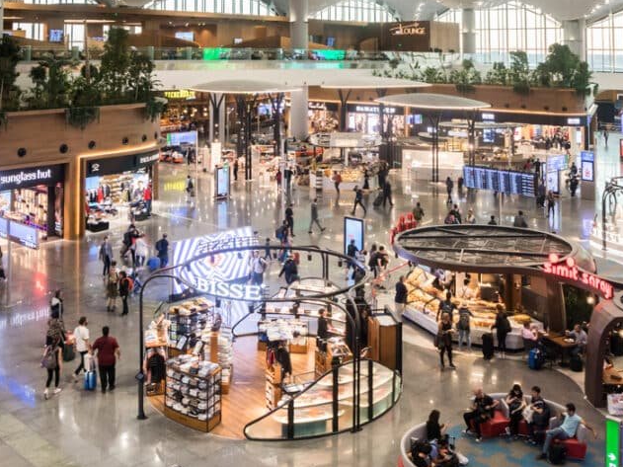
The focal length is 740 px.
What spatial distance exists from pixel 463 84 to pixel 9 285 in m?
30.1

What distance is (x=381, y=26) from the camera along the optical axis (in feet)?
207

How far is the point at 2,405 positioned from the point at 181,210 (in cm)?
1767

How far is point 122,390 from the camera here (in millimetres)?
12383

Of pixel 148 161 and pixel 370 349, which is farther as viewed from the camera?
pixel 148 161

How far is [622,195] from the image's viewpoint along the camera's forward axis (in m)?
33.6

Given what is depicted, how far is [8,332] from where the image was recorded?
1517 cm

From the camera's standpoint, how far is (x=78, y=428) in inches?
429

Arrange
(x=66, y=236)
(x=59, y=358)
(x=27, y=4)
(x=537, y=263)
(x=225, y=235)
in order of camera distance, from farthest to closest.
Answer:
(x=27, y=4), (x=66, y=236), (x=225, y=235), (x=537, y=263), (x=59, y=358)

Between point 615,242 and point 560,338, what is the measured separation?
407 inches

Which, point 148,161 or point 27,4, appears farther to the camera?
point 27,4

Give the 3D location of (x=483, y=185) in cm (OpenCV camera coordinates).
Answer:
(625, -176, 2727)

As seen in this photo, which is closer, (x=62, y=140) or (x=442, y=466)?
(x=442, y=466)

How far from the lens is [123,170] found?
25.9 meters

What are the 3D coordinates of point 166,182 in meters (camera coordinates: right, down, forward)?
(-7.14, -2.52, 36.46)

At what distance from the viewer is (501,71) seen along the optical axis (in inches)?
1609

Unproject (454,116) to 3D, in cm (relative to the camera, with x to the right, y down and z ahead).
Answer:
(871, -715, 4564)

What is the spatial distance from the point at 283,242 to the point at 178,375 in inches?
435

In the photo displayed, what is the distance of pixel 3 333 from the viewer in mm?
15106

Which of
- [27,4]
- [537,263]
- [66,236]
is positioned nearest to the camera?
[537,263]

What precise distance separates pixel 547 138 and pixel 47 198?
35014 millimetres

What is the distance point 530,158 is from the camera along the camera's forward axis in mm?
37726

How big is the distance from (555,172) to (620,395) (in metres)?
18.8
